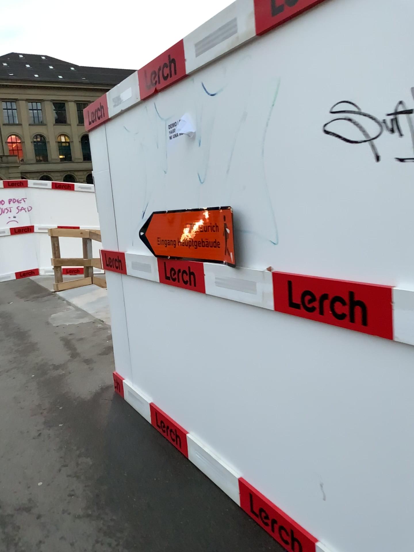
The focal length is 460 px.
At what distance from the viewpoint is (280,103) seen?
1515mm

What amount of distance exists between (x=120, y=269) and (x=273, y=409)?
5.30 feet

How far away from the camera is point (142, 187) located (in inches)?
106

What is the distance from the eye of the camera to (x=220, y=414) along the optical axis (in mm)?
2219

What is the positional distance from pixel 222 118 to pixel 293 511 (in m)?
1.57

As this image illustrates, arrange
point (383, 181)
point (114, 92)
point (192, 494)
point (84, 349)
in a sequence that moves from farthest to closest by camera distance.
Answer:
point (84, 349) → point (114, 92) → point (192, 494) → point (383, 181)

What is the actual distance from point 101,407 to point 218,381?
1427mm

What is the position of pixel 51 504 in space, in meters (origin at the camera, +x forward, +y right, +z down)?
(2.22, -0.75, 1.14)

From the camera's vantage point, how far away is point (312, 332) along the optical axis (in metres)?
1.55

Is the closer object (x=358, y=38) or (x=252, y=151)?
(x=358, y=38)

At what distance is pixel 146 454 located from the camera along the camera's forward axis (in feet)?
8.51

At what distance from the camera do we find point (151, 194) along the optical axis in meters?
2.56

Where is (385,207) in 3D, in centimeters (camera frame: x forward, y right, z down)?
(123, 48, -17)

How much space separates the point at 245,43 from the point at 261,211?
0.59 m

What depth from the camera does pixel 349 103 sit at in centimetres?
127

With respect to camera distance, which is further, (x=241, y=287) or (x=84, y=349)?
(x=84, y=349)

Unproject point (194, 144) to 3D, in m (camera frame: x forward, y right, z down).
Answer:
(2.05, -0.05, -0.56)

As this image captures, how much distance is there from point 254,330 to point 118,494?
44.5 inches

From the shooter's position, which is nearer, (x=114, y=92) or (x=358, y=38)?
(x=358, y=38)

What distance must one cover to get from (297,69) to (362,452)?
3.98ft

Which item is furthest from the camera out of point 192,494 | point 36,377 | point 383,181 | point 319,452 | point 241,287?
point 36,377

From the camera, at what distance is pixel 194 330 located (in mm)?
2287

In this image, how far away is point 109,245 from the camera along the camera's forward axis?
3105 mm
